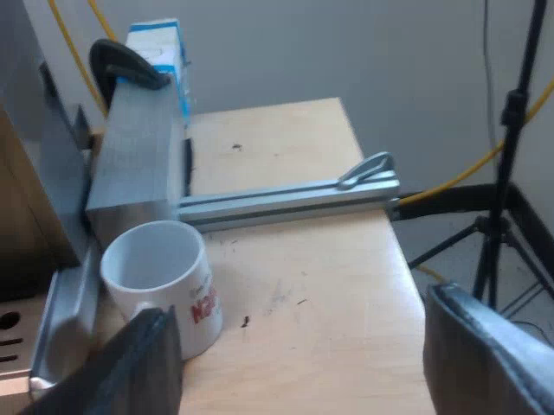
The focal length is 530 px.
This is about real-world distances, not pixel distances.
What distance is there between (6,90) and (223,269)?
249 mm

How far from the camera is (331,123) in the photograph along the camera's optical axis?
73.6 centimetres

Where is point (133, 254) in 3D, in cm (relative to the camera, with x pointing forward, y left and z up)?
(45.3, 12.9, -3.2)

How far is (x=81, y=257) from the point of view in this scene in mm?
483

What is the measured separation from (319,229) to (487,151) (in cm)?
116.2

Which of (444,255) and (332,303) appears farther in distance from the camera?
(444,255)

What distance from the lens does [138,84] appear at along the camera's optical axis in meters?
0.71

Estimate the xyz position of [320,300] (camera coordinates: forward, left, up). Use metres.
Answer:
(0.495, -0.033, -0.078)

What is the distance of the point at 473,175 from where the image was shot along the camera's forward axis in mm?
1682

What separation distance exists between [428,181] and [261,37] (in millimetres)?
682

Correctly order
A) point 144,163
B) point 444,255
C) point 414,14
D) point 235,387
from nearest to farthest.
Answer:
1. point 235,387
2. point 144,163
3. point 414,14
4. point 444,255

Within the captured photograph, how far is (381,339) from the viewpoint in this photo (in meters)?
0.46

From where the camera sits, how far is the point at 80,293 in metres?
0.46

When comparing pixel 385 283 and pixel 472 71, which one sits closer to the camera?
pixel 385 283

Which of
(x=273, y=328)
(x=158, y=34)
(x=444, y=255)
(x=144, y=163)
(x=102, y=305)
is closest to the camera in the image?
(x=273, y=328)

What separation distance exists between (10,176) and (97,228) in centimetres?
11.0

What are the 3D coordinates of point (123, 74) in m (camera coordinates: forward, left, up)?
(0.727, 0.221, 0.195)

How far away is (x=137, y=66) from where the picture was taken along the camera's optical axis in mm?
702

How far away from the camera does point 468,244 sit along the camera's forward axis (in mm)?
1628

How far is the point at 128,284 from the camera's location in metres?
0.45

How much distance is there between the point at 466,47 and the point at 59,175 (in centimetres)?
117.0

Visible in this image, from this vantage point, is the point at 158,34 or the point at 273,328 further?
the point at 158,34

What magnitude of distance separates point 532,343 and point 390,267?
0.44 meters
